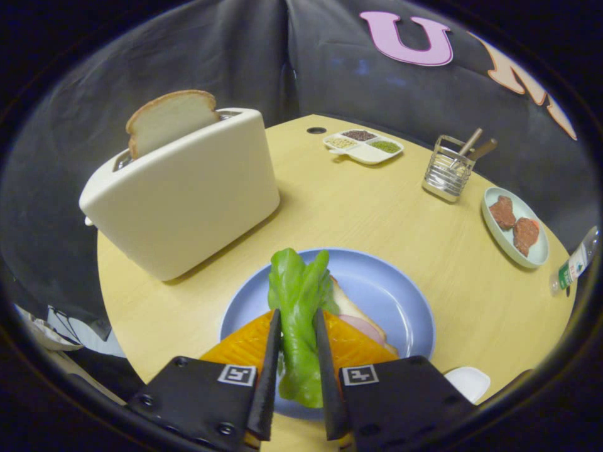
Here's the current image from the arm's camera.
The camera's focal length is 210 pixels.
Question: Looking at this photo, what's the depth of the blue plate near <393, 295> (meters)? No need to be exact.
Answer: 0.19 m

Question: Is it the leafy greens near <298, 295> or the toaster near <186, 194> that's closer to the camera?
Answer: the leafy greens

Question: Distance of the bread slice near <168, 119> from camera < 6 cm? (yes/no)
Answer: no

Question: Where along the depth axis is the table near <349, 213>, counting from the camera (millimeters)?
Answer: 301 mm

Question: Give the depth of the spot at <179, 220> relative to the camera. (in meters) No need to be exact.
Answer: 0.18 m

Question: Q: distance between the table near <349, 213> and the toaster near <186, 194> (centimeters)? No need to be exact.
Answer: 22 cm

